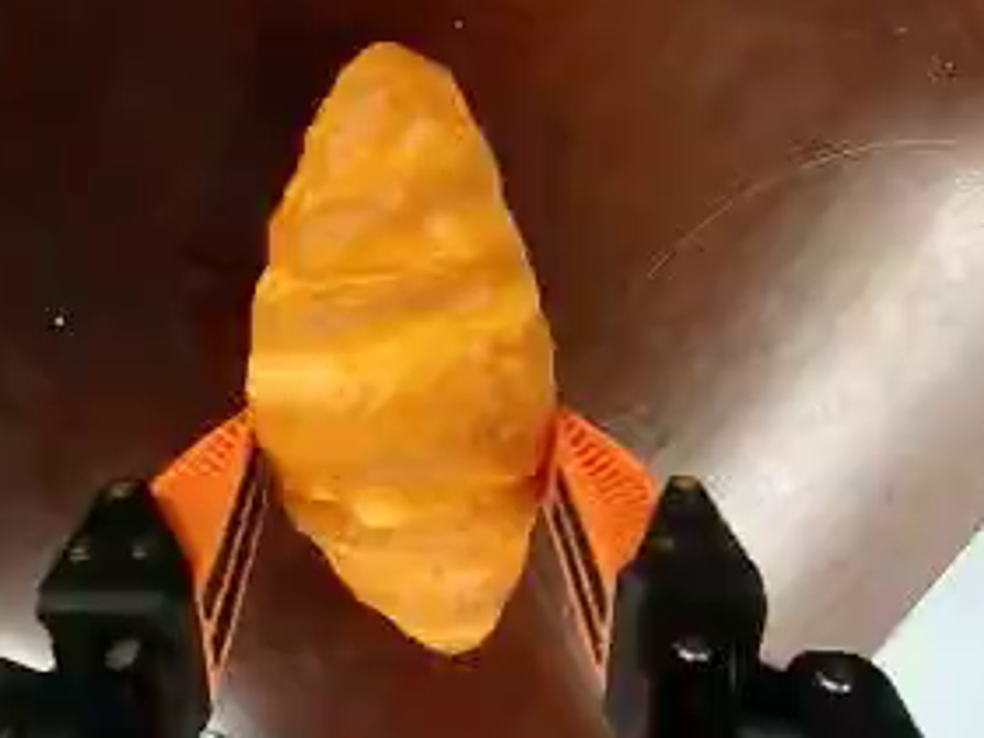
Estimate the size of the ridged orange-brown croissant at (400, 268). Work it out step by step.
True span ≈ 12.3 cm
Endpoints: (400, 50), (400, 627)
Apparent span = 627 - 50 = 577 px
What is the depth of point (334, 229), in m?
0.161
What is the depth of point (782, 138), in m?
0.189
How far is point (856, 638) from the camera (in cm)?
23.0
